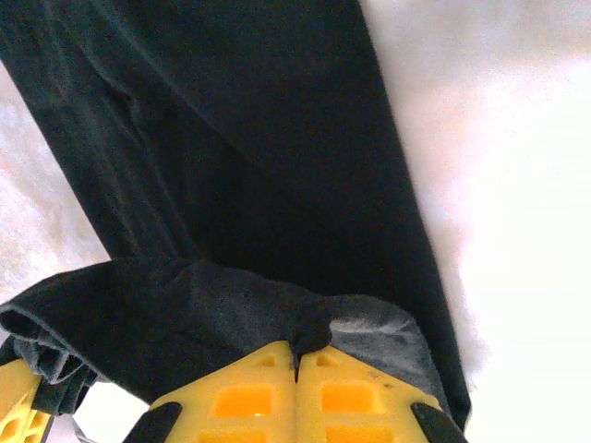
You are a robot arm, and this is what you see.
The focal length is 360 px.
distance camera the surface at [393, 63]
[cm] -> 13.1 cm.
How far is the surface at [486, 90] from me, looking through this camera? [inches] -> 4.8 in.
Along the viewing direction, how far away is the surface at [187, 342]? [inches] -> 5.5 in.
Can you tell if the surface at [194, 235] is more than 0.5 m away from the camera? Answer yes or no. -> No.
